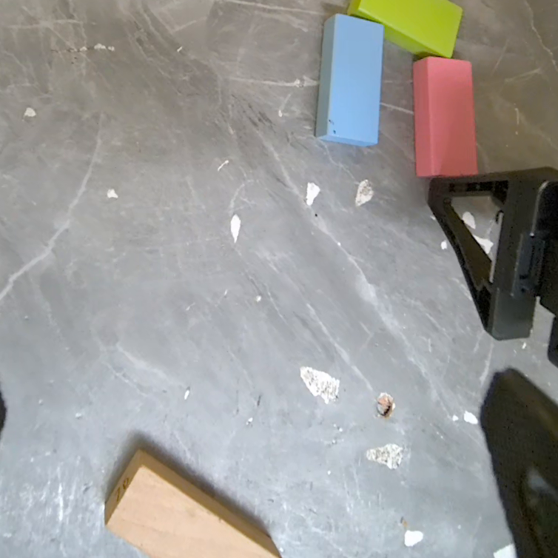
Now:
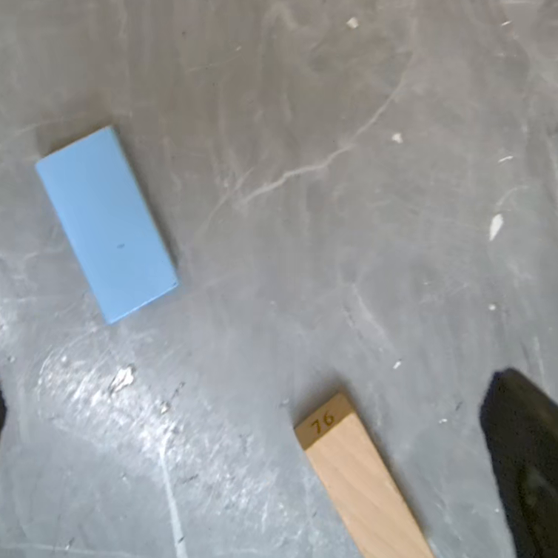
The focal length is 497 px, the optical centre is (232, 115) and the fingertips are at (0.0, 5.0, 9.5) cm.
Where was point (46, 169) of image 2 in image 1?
out of view
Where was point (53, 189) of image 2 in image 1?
out of view
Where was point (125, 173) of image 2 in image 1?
out of view
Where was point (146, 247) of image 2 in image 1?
out of view
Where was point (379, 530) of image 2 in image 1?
[203, 557]
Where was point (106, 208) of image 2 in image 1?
out of view
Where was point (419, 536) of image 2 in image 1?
[255, 541]
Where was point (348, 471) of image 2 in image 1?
[156, 521]
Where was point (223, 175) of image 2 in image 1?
out of view
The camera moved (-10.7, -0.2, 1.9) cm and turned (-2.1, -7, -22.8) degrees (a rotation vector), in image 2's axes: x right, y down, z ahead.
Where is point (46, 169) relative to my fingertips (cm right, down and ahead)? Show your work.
Same point in image 1: out of view, so can't triangulate
Depth by eye ~ 17.4 cm
Right of the camera = (x - centre x) * depth / focal length = (46 - 232) * 17.4 / 497 = -6.5 cm
Down from the camera = (y - centre y) * depth / focal length = (169 - 115) * 17.4 / 497 = 1.9 cm
Offset = (right, down, depth) - fingertips = (-6.5, 1.9, 17.4) - (0.0, 5.0, 9.5) = (-6.5, -3.1, 7.9) cm
Between the fingers? no
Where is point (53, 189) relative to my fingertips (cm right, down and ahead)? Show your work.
Same point in image 1: out of view, so can't triangulate
Depth by eye ~ 17.4 cm
Right of the camera ~ -6.3 cm
Down from the camera ~ 2.4 cm
Offset = (right, down, depth) - fingertips = (-6.3, 2.4, 17.4) - (0.0, 5.0, 9.5) = (-6.3, -2.6, 7.9) cm
Between the fingers? no
